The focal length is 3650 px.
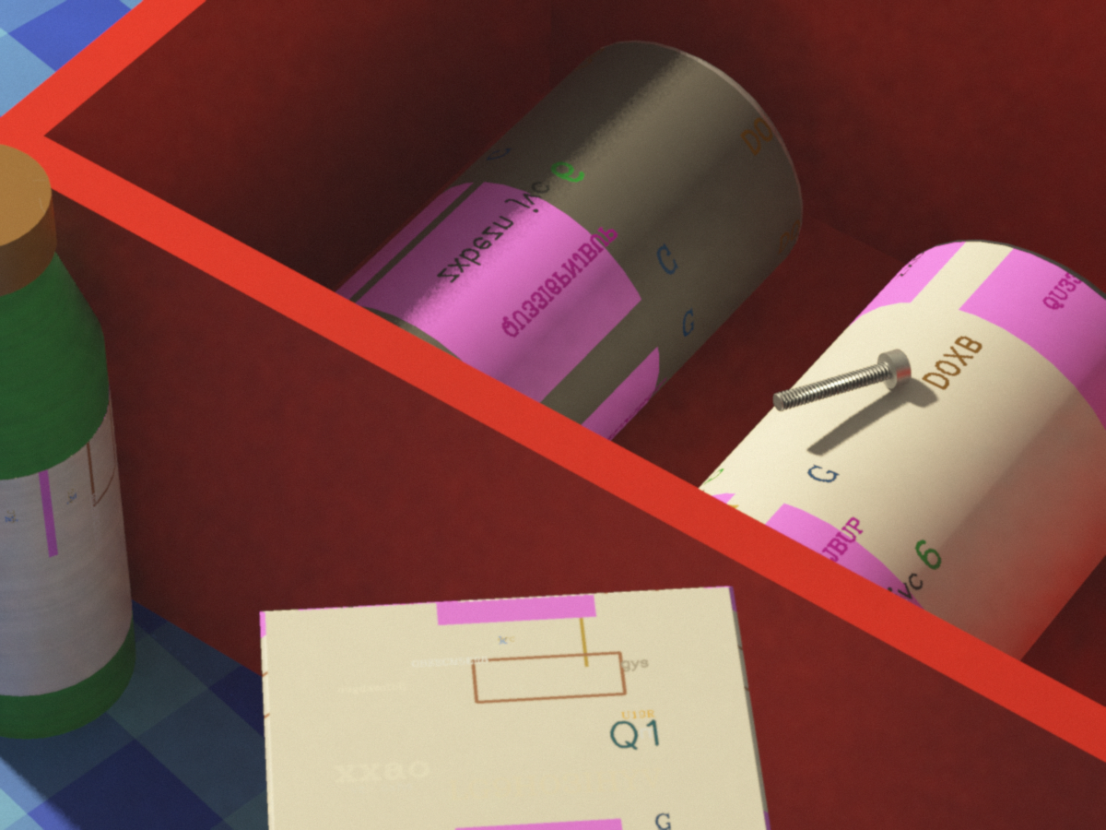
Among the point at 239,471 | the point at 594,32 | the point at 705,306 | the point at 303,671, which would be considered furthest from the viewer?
the point at 594,32

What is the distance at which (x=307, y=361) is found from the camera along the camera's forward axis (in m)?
0.708

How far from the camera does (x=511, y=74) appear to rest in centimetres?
90.0

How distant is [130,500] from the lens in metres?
0.783

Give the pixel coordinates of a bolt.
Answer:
(884, 371)

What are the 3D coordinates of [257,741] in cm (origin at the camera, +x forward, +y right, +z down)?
(78.4, -6.3, 7.0)

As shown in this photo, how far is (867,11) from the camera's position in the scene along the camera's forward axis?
83.6cm

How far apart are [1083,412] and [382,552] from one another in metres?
0.150

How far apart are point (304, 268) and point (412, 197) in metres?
0.043

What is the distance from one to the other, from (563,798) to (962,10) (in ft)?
1.089

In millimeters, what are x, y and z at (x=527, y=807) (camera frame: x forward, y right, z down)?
(532, -4, 57)

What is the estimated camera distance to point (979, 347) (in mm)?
760

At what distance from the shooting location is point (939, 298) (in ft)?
2.538

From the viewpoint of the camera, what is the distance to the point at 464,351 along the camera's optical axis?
771 millimetres

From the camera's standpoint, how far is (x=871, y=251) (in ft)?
2.900

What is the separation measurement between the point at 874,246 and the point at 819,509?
0.168 m

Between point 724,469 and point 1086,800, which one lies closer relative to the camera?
point 1086,800

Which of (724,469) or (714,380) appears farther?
(714,380)
